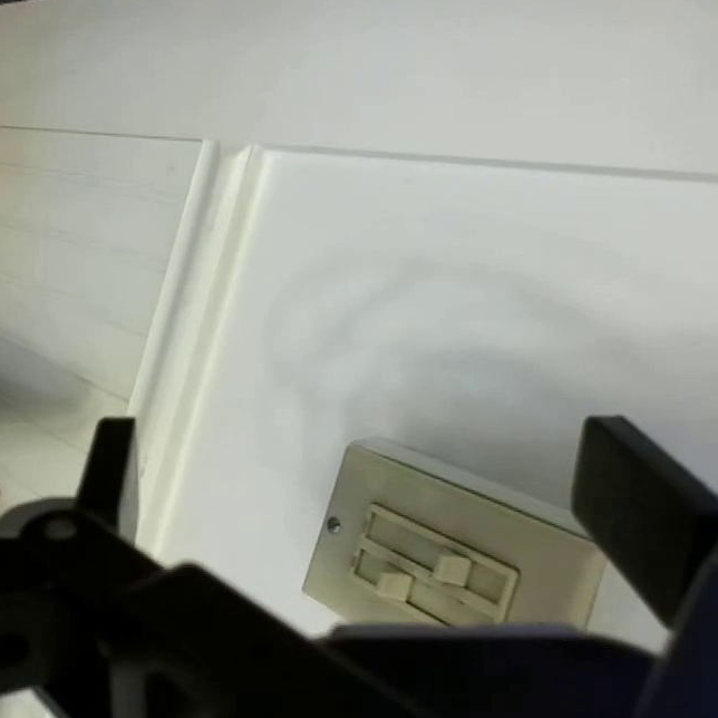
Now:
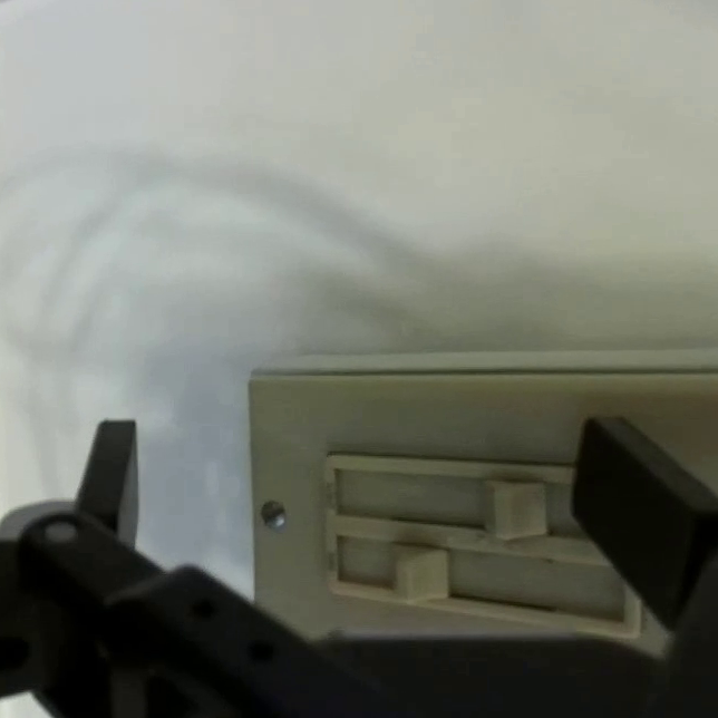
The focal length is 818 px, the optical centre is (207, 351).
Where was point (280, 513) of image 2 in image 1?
[337, 525]
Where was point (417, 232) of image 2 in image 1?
[480, 395]
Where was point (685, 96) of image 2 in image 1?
[649, 378]
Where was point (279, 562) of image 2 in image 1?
[327, 553]
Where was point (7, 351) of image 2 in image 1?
[220, 368]
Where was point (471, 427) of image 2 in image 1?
[449, 517]
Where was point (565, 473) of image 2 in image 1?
[484, 559]
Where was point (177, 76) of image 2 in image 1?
[378, 244]
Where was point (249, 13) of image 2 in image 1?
[431, 225]
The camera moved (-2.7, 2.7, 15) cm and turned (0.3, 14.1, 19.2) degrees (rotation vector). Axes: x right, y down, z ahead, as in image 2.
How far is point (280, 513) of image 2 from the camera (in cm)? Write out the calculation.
Same point in image 1: (337, 525)
Lens distortion: small
Corrected for the turn = (337, 525) rotated by (-0.3, -14.1, -19.2) degrees = (188, 508)
Parallax in x = 188 - 280 = -92 px
Pixels from centre = 188 - 207 = -19 px
Depth = (focal length * move right - pixels from centre * move ahead) / parallax = (818 * (-2.7) - (-19) * 15) / (-92) = (-2208.6 - (-285)) / (-92) = -1923.6 / (-92) = 20.9 cm
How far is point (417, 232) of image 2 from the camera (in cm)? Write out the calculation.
Same point in image 1: (480, 395)
Lens distortion: small
Corrected for the turn = (480, 395) rotated by (-0.3, -14.1, -19.2) degrees = (273, 342)
Parallax in x = 273 - 417 = -144 px
Pixels from centre = 273 - 207 = 66 px
Depth = (focal length * move right - pixels from centre * move ahead) / parallax = (818 * (-2.7) - 66 * 15) / (-144) = (-2208.6 - 990) / (-144) = -3198.6 / (-144) = 22.2 cm
